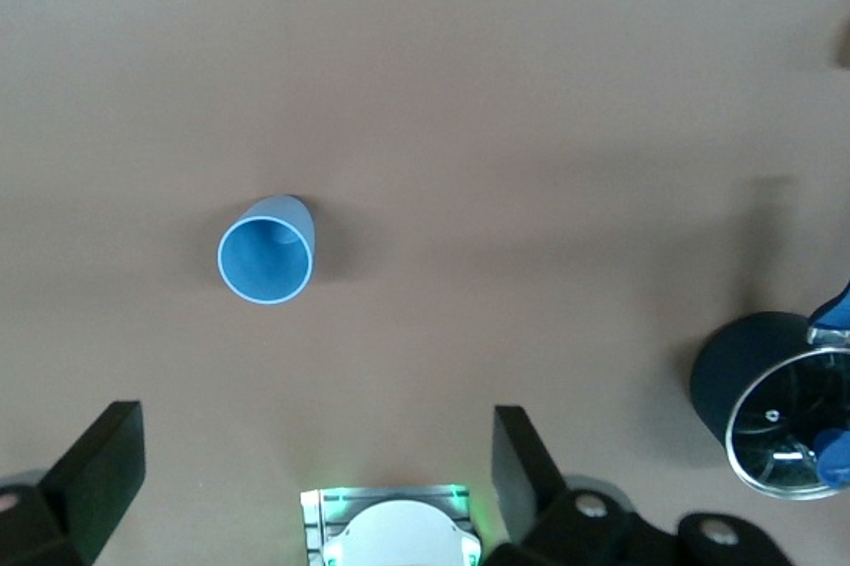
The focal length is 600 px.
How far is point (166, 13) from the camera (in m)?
0.53
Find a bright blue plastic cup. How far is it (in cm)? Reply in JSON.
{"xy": [269, 247], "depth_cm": 57.9}
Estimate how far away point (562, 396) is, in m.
0.65
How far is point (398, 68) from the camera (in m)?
0.55
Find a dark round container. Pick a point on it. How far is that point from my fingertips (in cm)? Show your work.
Where the fingertips would meet: pixel (323, 419), depth: about 16.4 cm
Dark round container: pixel (766, 391), depth: about 58.4 cm
Forward = object depth - fingertip depth = 58.4 - 16.4 = 42.0 cm
Right of the fingertips: about 41.1 cm
Down from the fingertips: about 12.8 cm
Distance = sqrt(forward^2 + right^2 + down^2) = sqrt(42.0^2 + 41.1^2 + 12.8^2) = 60.1 cm
